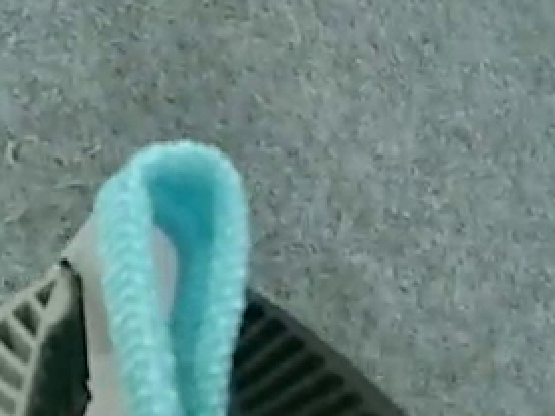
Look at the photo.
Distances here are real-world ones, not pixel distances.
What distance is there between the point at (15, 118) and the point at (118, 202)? roughly 14.3 centimeters
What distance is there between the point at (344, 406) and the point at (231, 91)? roughly 17.6 centimeters
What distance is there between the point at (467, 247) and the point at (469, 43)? roughly 6.6 centimeters
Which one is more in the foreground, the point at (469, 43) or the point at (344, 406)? the point at (344, 406)
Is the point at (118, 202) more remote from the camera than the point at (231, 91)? no
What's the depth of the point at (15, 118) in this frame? roughly 24.1 centimeters
